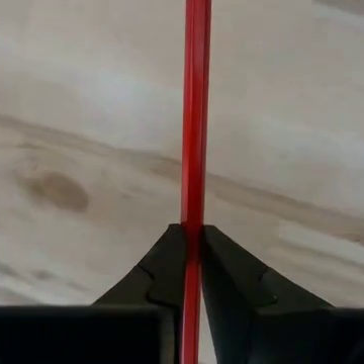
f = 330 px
Could you figure out which of the spot at pixel x=49, y=293 and the red pencil at x=196, y=131 is farther away? Reply in plain English.
My answer is the spot at pixel x=49, y=293.
Could you figure out which of the spot at pixel x=148, y=247 and the spot at pixel x=187, y=240 is farther away? Reply in plain English.
My answer is the spot at pixel x=148, y=247.
Could you figure out which of the spot at pixel x=70, y=241 and the spot at pixel x=148, y=15 is farther away? Reply in plain English.
My answer is the spot at pixel x=70, y=241.
What's the range from the camera to the spot at pixel x=209, y=336? Reply in plain English.
I'd estimate 171 mm.
Tell me the distance from the viewpoint to the spot at pixel x=39, y=151. Reply in plain English.
Maybe 166 mm.
